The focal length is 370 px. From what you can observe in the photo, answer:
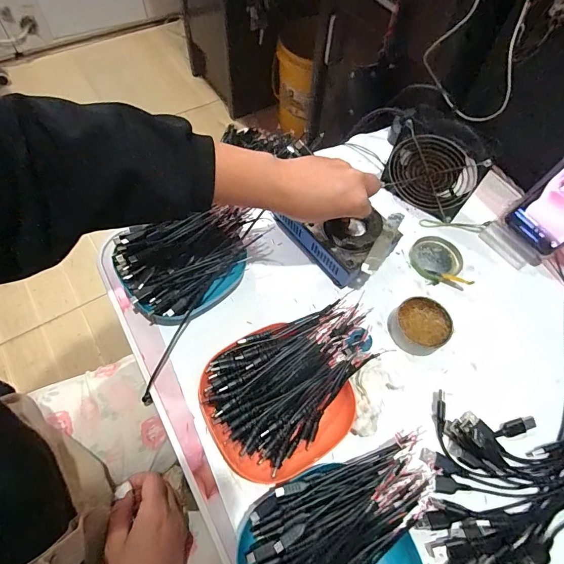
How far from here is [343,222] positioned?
1.459 ft

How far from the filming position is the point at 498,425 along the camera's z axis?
0.389m

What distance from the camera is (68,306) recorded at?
0.969 meters

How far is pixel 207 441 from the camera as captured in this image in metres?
0.364

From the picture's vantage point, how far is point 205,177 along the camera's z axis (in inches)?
13.26

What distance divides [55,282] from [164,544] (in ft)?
2.813

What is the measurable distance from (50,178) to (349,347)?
30.6cm

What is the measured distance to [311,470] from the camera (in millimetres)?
334

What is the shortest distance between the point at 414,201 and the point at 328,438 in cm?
35.0

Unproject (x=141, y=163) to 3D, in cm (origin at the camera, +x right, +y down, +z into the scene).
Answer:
(-11.5, -9.7, 30.1)

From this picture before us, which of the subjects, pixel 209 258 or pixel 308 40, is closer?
pixel 209 258

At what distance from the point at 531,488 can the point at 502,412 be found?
0.234 feet

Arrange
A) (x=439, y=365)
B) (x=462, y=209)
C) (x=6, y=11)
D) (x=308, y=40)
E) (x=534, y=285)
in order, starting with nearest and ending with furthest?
(x=439, y=365)
(x=534, y=285)
(x=462, y=209)
(x=308, y=40)
(x=6, y=11)

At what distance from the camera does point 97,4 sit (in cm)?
146.8

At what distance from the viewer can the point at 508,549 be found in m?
0.325

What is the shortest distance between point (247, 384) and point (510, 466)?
0.903 feet

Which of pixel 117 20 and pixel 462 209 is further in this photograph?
pixel 117 20

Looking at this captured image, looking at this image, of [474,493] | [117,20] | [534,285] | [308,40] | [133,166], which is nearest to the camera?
[133,166]

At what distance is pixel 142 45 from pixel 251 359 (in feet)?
5.521

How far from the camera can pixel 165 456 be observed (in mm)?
440

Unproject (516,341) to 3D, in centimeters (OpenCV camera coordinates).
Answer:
(28.2, 7.2, 44.4)

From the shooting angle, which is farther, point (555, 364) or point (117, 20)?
point (117, 20)

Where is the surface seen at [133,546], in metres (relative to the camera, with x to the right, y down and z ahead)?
(-0.131, 0.233, 0.325)
